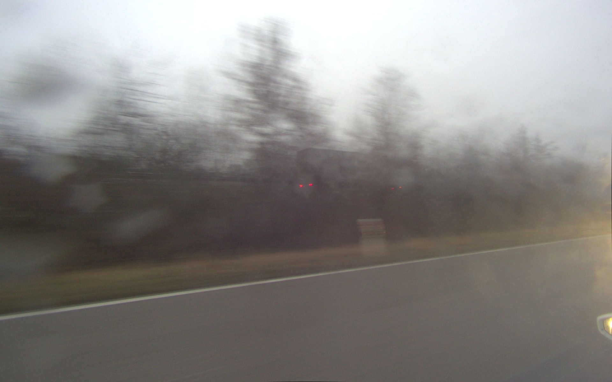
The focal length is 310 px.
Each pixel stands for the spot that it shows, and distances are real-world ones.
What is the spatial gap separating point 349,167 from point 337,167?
22.6 inches

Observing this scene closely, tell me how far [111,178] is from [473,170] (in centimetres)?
1604

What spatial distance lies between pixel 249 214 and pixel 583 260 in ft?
29.1

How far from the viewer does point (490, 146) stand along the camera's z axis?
17.3 m

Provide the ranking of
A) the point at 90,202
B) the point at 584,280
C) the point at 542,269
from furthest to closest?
the point at 90,202 → the point at 542,269 → the point at 584,280

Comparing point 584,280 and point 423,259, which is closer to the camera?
point 584,280

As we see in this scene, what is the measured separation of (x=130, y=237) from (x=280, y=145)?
5.38 meters

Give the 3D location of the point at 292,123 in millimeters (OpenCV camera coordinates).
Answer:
(-608, -2497, 11700)

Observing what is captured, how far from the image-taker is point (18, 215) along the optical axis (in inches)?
279

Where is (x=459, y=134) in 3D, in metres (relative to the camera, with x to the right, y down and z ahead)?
(8.33, -3.10, 17.25)

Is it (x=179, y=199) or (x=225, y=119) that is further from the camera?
(x=225, y=119)

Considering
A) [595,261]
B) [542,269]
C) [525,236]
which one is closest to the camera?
[542,269]

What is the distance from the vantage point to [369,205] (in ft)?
43.4

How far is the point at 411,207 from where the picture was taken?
47.4 feet

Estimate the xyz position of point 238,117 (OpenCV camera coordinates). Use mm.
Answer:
(-2392, -2483, 10752)

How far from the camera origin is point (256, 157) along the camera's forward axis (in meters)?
10.6

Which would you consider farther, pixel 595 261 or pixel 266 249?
pixel 266 249

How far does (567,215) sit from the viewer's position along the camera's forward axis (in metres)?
20.0

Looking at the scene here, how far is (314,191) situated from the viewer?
11527 mm

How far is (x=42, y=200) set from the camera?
7.75m

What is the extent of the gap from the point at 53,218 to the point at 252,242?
5.08 meters

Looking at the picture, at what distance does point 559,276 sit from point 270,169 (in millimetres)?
8011

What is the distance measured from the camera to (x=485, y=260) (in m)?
7.26
